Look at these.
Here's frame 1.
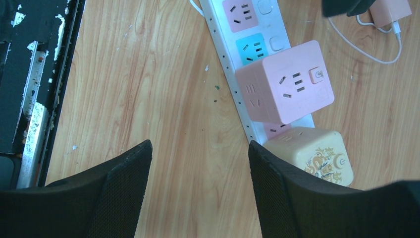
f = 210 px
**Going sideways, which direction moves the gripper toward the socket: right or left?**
right

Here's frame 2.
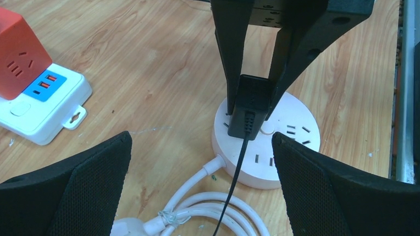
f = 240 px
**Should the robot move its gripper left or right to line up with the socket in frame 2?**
left

